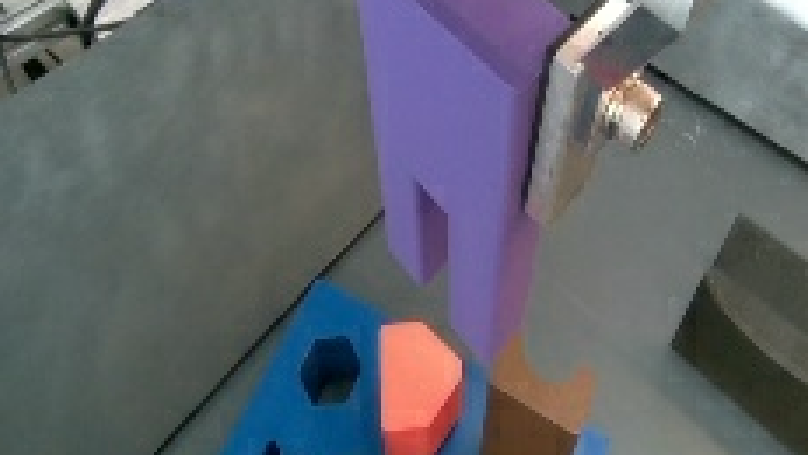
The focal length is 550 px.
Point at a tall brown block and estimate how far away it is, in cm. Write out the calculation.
Position in the image: (533, 425)
Endpoints: (489, 414), (575, 444)
Apparent size = sqrt((575 - 489)^2 + (444 - 414)^2) = 91 px
Actual size: about 4.6 cm
Depth = focal length * actual size / apparent size = 550 * 4.6 / 91 = 27.8 cm
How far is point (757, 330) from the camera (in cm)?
44.5
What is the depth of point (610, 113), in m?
0.113
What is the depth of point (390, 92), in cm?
15.3
